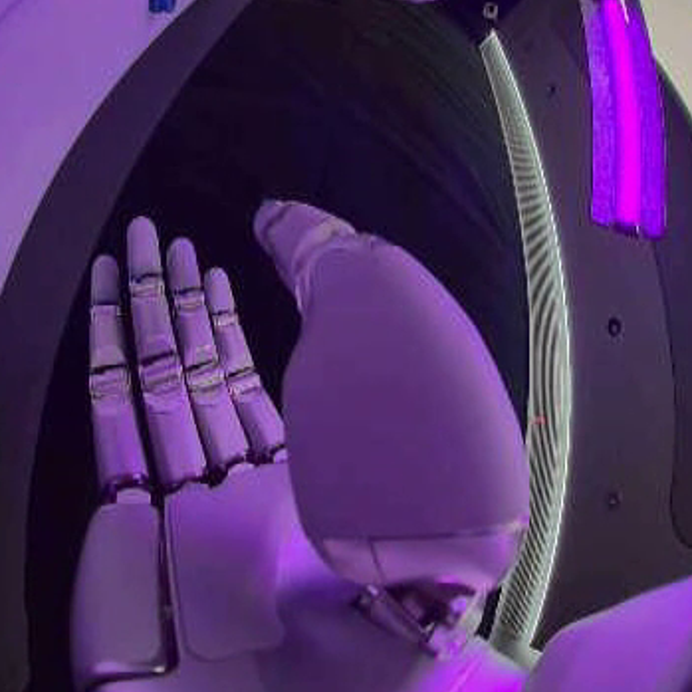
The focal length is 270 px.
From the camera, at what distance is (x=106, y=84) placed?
11.3cm

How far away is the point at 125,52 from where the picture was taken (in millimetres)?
116

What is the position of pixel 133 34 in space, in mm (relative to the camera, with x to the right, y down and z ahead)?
(-171, -209, 112)

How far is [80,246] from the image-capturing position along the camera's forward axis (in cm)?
17.5

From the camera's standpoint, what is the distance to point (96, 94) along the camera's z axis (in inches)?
4.22

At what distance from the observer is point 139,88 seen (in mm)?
164

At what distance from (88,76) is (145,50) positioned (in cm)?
8.7

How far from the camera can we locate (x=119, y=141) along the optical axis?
0.578ft

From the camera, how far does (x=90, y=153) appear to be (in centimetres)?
13.5

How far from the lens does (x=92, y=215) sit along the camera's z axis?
0.586 feet

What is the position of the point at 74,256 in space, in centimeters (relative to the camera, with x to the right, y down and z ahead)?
(-26.7, -6.4, 16.9)

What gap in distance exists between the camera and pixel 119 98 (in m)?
0.14

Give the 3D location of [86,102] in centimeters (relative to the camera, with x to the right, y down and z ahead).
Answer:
(-19.0, -14.4, 10.1)
